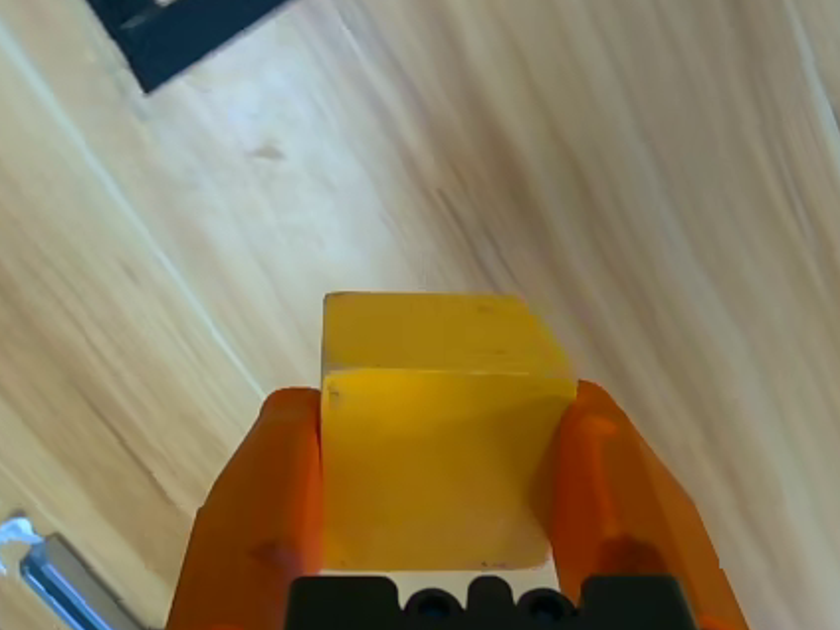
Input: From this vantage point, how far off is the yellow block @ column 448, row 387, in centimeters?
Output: 12 cm.
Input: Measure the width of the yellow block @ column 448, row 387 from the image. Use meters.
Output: 0.04 m.
